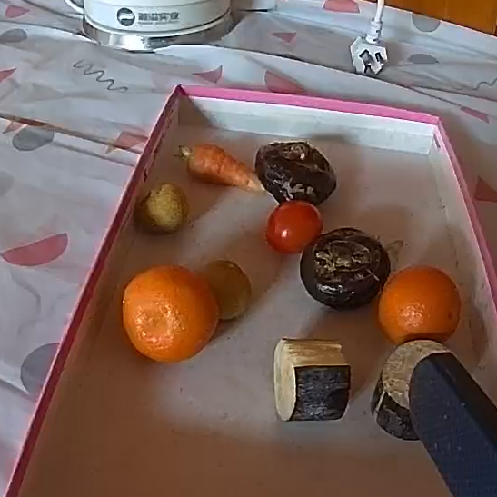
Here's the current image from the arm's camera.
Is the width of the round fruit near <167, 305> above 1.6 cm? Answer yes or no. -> yes
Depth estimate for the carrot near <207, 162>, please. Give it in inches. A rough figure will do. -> about 13 in
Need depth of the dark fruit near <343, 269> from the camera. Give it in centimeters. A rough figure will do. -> about 25 cm
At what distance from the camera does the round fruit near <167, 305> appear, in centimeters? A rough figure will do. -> about 22 cm
